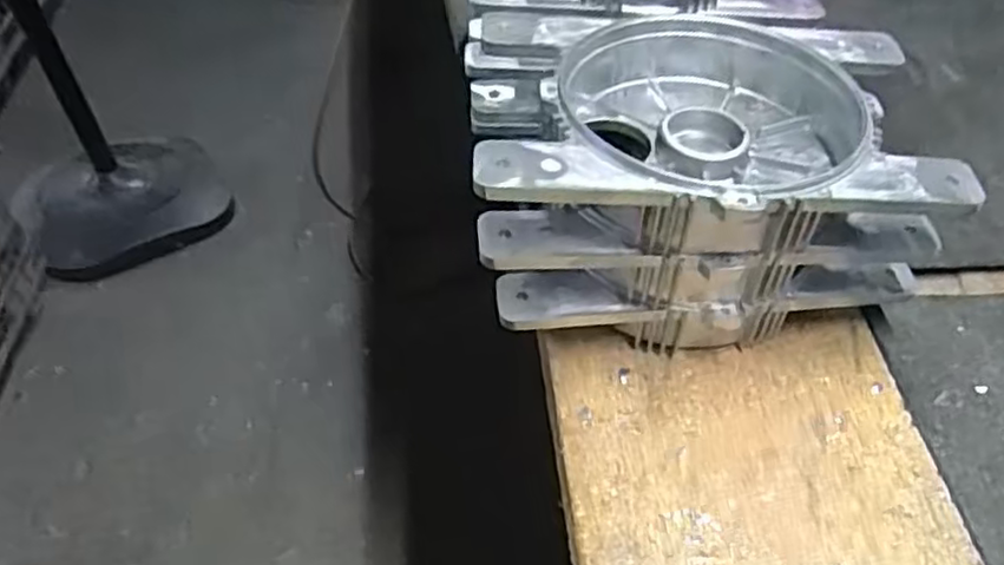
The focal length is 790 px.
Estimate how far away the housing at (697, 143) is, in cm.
47.7
